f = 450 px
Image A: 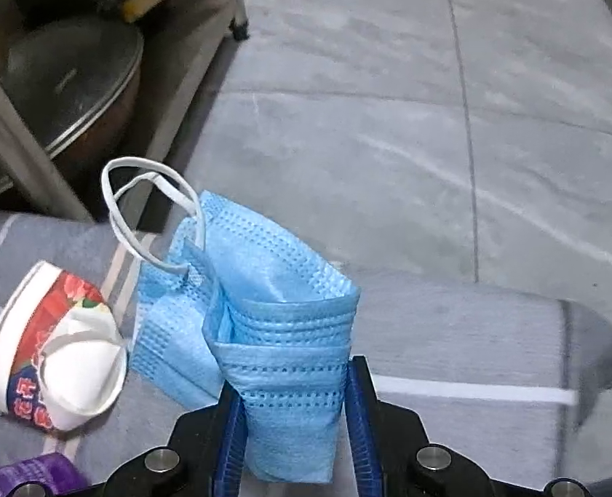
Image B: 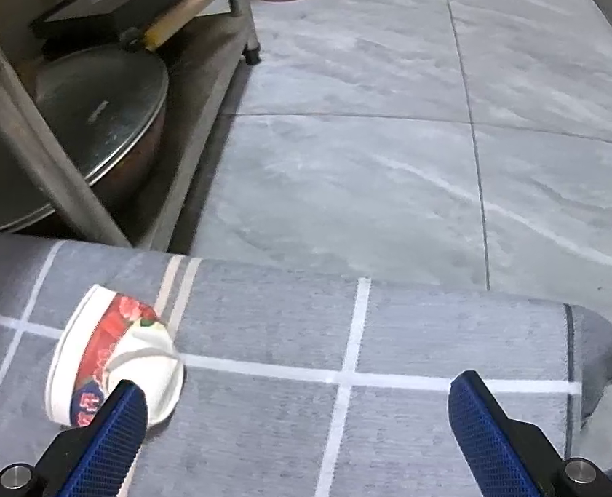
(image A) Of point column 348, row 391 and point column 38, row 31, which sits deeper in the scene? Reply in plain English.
point column 38, row 31
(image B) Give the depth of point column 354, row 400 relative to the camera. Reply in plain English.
Roughly 235 millimetres.
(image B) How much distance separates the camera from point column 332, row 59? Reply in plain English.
The camera is 795 millimetres from point column 332, row 59.
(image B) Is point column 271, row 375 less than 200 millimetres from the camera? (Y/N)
N.
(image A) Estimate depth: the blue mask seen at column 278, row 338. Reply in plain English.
Roughly 106 millimetres from the viewpoint.
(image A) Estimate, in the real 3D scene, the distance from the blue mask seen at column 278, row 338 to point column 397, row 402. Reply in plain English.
They're about 118 millimetres apart.
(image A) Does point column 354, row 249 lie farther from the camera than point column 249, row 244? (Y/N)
Y.
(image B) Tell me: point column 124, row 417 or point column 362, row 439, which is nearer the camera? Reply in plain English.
That would be point column 124, row 417.
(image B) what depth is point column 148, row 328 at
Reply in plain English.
Maybe 251 millimetres.
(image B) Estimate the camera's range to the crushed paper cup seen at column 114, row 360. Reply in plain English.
Roughly 230 millimetres.
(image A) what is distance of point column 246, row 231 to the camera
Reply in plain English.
Roughly 131 millimetres.
